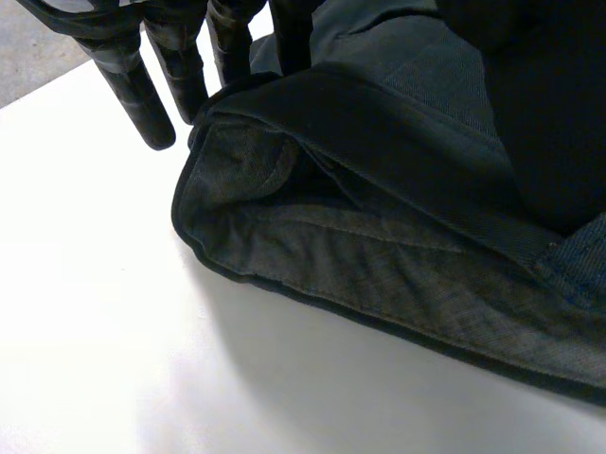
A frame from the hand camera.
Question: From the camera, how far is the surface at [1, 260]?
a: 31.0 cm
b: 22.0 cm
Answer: b: 22.0 cm

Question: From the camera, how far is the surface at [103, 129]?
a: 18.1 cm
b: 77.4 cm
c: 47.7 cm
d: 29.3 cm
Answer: d: 29.3 cm

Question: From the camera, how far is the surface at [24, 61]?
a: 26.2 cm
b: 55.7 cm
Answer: b: 55.7 cm

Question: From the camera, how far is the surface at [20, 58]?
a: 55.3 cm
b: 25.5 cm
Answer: a: 55.3 cm

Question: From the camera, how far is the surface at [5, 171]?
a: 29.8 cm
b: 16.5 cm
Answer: a: 29.8 cm

